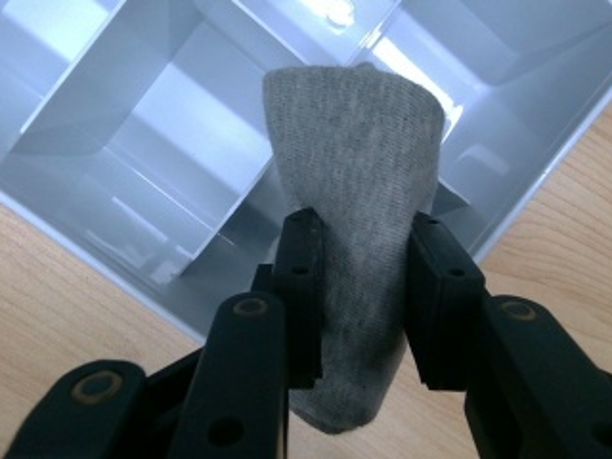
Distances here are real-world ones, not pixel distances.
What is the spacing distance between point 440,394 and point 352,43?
17.1 centimetres

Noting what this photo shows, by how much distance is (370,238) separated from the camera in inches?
3.48

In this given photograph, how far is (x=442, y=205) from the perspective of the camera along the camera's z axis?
0.473ft

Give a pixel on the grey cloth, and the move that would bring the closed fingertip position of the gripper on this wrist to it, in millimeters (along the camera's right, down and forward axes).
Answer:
(354, 134), offset (-4, -26, -26)

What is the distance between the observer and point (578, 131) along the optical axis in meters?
0.110

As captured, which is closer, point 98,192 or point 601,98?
point 601,98

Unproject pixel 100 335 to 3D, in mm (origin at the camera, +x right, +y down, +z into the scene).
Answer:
(-92, 48, 190)

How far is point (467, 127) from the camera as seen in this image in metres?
0.182

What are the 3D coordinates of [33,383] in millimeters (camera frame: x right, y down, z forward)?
(-122, 69, 192)

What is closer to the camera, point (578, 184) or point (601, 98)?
point (601, 98)

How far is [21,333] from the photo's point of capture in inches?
7.42

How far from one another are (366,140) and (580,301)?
17.8 cm

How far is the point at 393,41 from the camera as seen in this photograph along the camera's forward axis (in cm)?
18.1

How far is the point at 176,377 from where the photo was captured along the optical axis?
0.227ft

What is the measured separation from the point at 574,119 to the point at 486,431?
0.093 metres

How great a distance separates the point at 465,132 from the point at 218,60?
0.365 feet

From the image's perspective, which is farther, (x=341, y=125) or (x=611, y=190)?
(x=611, y=190)

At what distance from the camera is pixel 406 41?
181 millimetres
